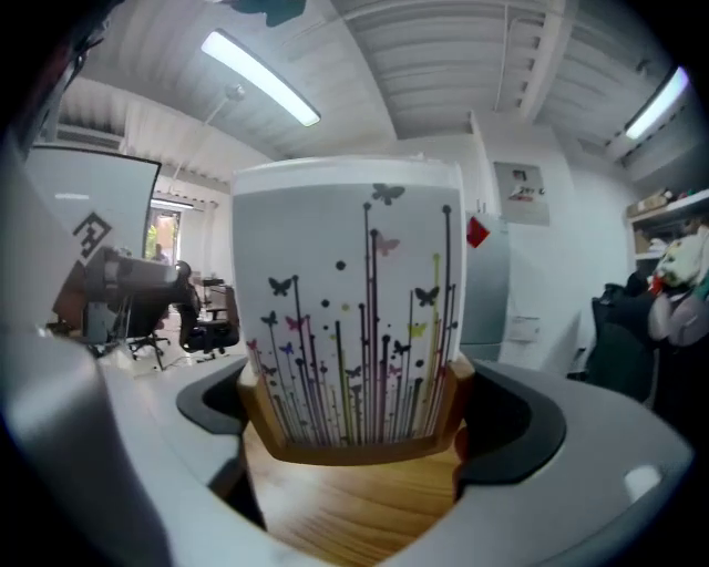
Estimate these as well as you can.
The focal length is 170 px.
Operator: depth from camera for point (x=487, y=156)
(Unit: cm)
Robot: 109.3 cm
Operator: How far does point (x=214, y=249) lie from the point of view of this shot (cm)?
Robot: 345.7 cm
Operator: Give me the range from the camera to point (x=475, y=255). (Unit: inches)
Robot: 35.5 in
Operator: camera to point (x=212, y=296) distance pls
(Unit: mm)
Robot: 2872 mm
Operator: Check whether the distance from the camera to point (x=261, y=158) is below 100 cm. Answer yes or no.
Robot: no
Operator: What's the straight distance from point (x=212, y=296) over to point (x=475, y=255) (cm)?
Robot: 426.9 cm
